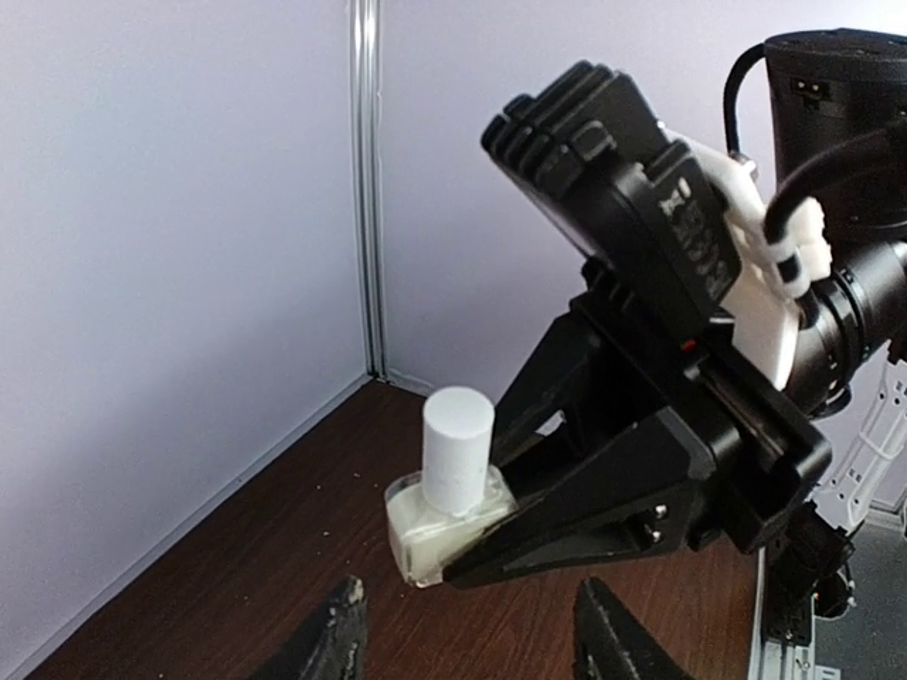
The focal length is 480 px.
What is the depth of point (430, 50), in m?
0.616
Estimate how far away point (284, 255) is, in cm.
65.8
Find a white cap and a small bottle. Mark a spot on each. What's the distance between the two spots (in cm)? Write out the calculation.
White cap: at (458, 414), depth: about 10.4 cm
Small bottle: at (442, 506), depth: about 11.7 cm
Offset across the image: about 2.6 cm
Depth offset = 11.7 - 10.4 = 1.3 cm
Straight-line distance = sqrt(offset across the image^2 + depth offset^2) = sqrt(2.6^2 + 1.3^2) = 2.9 cm
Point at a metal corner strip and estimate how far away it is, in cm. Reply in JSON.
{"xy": [363, 77], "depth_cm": 66.2}
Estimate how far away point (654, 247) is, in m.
0.067
